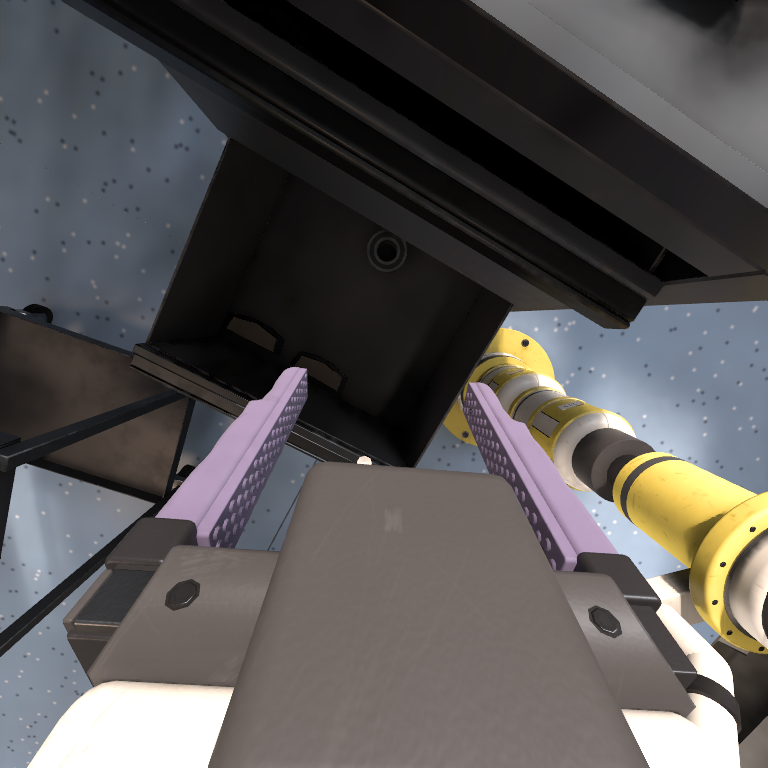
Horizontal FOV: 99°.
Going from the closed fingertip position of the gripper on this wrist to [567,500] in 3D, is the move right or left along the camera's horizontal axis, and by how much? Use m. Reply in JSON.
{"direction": "right", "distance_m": 0.050}

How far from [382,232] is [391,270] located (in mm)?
66

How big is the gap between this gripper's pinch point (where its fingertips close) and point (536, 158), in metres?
0.15

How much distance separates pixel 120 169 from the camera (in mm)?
1013

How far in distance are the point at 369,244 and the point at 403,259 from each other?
66 mm

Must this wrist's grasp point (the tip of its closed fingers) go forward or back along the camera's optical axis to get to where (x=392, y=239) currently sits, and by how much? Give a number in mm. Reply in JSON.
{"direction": "forward", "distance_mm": 414}

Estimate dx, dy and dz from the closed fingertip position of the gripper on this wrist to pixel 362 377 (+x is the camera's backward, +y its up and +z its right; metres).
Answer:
(-0.497, 0.016, -0.045)

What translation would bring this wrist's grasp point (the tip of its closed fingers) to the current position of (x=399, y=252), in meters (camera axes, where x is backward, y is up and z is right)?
(-0.418, 0.238, 0.026)

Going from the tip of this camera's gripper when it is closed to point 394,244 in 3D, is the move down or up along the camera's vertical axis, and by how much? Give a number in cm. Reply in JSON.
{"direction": "up", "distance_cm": 25.5}

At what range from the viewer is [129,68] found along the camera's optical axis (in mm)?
961

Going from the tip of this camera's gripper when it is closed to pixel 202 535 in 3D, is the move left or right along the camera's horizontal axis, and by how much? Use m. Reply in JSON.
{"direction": "left", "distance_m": 0.042}

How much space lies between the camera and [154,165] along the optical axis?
1012mm

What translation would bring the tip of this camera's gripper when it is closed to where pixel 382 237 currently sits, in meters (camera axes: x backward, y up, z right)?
(-0.412, 0.263, -0.004)

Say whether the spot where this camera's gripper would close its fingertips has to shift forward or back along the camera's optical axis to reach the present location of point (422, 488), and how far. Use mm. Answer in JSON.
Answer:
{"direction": "back", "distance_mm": 123}

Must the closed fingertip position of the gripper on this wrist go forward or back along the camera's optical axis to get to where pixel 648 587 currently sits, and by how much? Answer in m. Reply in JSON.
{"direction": "back", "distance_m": 0.100}

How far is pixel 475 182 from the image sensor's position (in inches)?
8.15

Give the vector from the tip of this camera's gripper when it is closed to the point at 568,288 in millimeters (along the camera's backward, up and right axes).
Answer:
(-55, 68, 125)

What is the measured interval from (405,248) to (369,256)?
6.6cm

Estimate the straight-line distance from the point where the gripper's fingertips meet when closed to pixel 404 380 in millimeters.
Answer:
501

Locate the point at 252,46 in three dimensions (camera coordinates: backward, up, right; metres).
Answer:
(-0.191, 0.197, -0.077)
